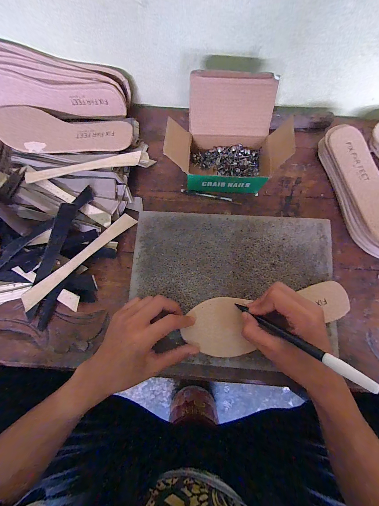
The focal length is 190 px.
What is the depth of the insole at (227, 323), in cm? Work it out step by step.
Edge pixels: (180, 333), (350, 308)
Physical span ≈ 23.9 cm
Apparent span = √((350 − 180)² + (333 − 308)²) = 172 px
Depth = focal length × physical span ÷ apparent span = 190 × 23.9 ÷ 172 = 26.4 cm
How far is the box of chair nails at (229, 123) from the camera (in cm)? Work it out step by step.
Edge pixels: (164, 136), (295, 136)
Physical span ≈ 19.2 cm
Apparent span = 295 − 164 = 131 px
Depth = focal length × physical span ÷ apparent span = 190 × 19.2 ÷ 131 = 27.8 cm
